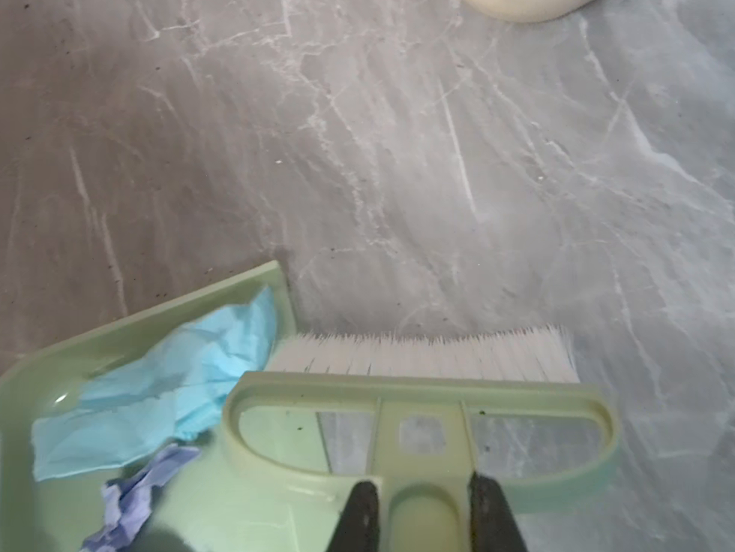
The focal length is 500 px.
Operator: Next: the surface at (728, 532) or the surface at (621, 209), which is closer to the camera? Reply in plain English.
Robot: The surface at (728, 532) sits closer.
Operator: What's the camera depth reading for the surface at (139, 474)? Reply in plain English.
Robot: Approximately 20.3cm.
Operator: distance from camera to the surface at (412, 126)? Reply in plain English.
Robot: Maybe 22.0cm.
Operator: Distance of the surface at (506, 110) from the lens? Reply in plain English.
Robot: Approximately 21.3cm.
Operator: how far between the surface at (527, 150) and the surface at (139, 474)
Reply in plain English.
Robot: I get 19.0cm.
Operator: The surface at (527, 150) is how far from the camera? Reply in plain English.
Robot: The surface at (527, 150) sits about 20.7cm away.
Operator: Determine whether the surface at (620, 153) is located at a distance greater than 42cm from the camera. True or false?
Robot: False.
